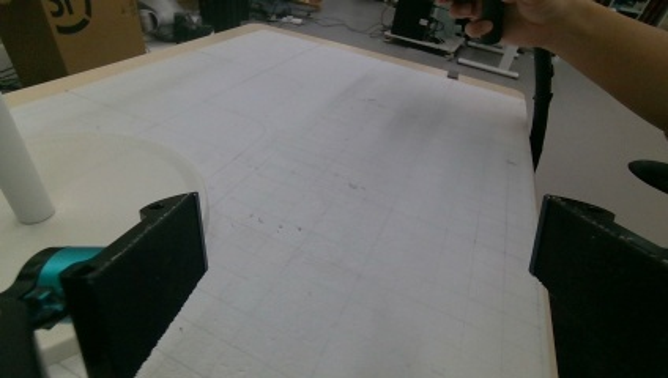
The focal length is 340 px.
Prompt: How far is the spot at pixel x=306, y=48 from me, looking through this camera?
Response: 28.0 inches.

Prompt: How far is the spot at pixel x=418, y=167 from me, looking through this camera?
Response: 14.5 inches.

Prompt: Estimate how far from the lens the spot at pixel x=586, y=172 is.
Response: 67.4 inches.

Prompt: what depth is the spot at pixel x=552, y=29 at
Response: 15.0 inches.

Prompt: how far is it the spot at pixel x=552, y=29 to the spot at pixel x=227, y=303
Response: 17.1 inches.

